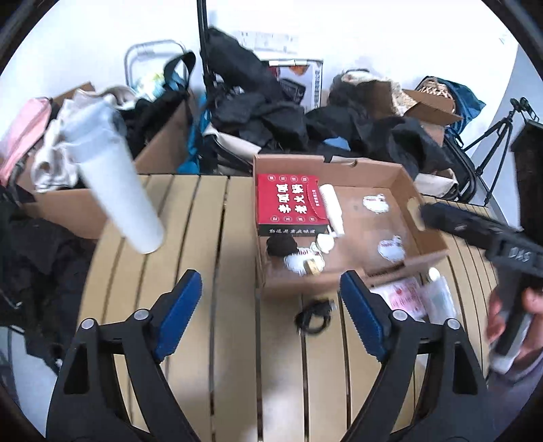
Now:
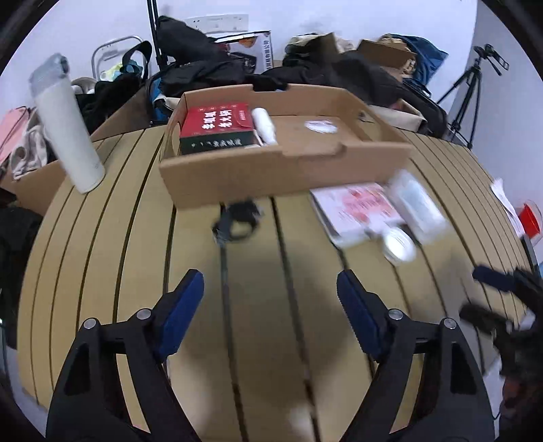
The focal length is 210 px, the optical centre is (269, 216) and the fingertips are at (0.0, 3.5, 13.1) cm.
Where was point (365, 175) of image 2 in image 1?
[408, 273]
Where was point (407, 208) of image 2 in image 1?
[430, 304]
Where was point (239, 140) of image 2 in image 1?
[313, 230]
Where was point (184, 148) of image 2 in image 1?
[262, 232]
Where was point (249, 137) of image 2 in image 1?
[323, 228]
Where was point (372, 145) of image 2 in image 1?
[423, 259]
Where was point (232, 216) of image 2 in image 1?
[312, 310]
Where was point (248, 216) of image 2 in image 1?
[324, 312]
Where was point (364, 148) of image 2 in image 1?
[417, 263]
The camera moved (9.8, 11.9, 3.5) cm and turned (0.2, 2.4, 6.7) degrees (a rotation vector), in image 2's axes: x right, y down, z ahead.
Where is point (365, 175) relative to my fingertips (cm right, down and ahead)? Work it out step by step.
Same point in image 1: (408, 273)
Lens distortion: too large to triangulate
Estimated depth ≈ 24.7 cm
Right of the camera ≈ 12.4 cm
Down from the camera ≈ -5.3 cm
Offset = (right, down, depth) − fingertips = (12.4, -5.3, 24.7) − (0.0, 3.5, 13.1) = (12.4, -8.8, 11.6) cm
Between the fingers? no
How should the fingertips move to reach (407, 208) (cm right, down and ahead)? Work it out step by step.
Same point in image 1: (430, 304)
Lens distortion: too large to triangulate
Estimated depth ≈ 20.0 cm
Right of the camera ≈ 15.6 cm
Down from the camera ≈ -0.8 cm
Offset = (right, down, depth) − fingertips = (15.6, -0.8, 20.0) − (0.0, 3.5, 13.1) = (15.6, -4.3, 6.9) cm
Between the fingers? no
